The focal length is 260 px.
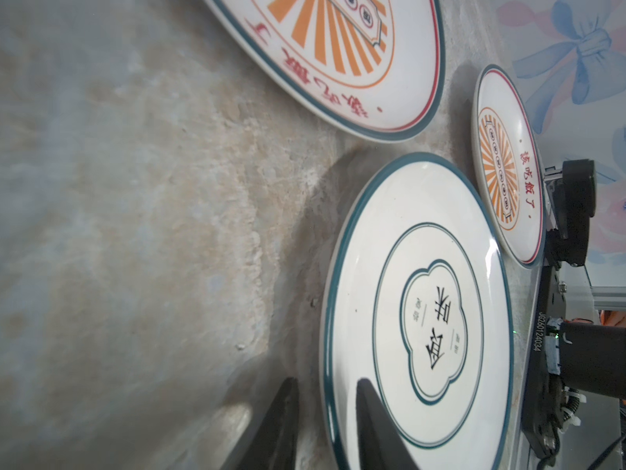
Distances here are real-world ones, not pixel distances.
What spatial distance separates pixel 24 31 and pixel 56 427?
90 mm

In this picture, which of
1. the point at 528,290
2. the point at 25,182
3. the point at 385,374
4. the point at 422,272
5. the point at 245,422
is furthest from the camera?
the point at 528,290

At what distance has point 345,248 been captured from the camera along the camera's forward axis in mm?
100

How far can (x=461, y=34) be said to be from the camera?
24.3 cm

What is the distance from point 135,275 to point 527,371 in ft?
1.099

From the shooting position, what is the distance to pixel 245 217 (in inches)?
3.81

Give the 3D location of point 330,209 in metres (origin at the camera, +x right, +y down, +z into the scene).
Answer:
(0.008, -0.011, 0.121)

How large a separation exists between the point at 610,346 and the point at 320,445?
307mm

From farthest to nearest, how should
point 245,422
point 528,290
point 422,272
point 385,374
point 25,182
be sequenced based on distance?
point 528,290, point 422,272, point 385,374, point 245,422, point 25,182

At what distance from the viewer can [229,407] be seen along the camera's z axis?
0.086 m

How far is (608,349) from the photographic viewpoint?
8.99 inches

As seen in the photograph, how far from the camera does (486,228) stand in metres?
0.188

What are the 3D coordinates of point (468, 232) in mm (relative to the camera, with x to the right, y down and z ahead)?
(111, -1, 179)

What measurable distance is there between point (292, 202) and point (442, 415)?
140mm

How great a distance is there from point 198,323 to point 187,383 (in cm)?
1.6

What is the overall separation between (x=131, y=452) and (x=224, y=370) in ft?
0.090

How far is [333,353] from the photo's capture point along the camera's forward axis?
9.5cm

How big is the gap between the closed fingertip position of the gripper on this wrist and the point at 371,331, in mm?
35

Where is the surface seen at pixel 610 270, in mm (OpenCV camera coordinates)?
(577, 63, 469)

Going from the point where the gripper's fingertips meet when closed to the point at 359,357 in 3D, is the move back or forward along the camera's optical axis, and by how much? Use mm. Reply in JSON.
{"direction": "forward", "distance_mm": 18}

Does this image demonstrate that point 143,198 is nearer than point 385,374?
Yes

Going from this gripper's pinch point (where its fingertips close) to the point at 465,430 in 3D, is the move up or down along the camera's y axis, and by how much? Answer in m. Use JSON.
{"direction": "down", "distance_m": 0.059}

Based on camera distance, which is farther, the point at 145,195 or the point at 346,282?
the point at 346,282

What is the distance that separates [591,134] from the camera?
0.377 metres

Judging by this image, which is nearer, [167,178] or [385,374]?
[167,178]

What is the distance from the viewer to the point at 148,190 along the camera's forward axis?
8.1 cm

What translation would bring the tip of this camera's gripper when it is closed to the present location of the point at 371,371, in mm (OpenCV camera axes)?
(21, 4, 22)
